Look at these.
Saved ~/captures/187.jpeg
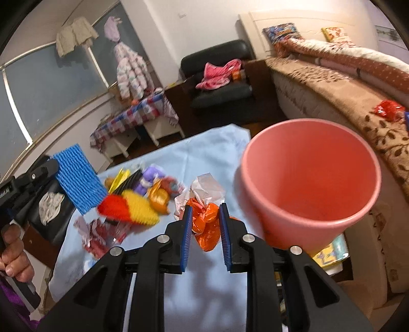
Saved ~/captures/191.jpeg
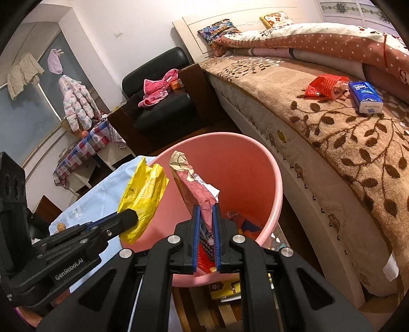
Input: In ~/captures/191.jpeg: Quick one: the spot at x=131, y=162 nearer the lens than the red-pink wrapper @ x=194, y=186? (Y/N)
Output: N.
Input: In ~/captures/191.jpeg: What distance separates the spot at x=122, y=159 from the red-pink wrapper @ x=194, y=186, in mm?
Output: Close to 1757 millimetres.
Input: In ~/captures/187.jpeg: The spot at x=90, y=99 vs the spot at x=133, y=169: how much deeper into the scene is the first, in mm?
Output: Estimated 1272 millimetres.
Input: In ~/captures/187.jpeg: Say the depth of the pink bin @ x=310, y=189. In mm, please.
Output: It's roughly 319 millimetres from the lens.
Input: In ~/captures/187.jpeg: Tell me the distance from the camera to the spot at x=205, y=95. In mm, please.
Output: Somewhere near 1297 millimetres.
